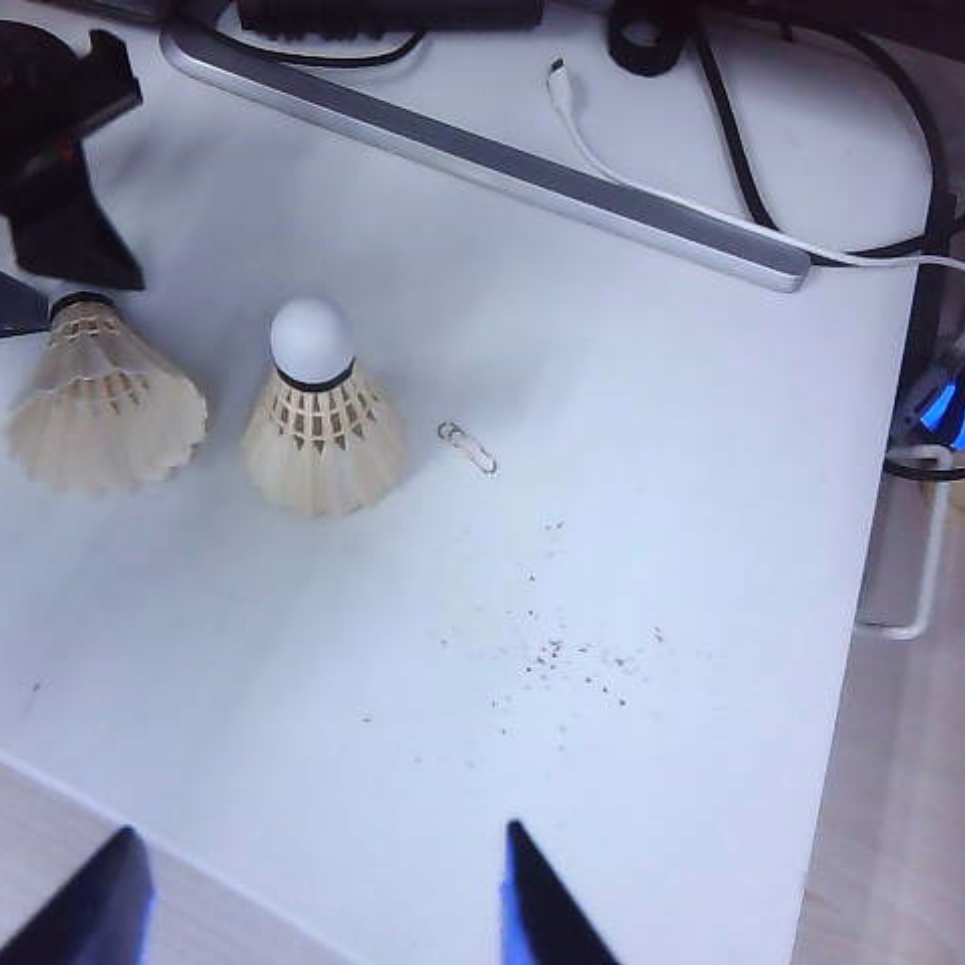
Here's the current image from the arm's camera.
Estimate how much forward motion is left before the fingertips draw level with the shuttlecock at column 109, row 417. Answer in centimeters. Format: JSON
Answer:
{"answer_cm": 23.4}
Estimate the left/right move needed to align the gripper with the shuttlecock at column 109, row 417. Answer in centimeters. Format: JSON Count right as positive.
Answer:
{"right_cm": -10.9}
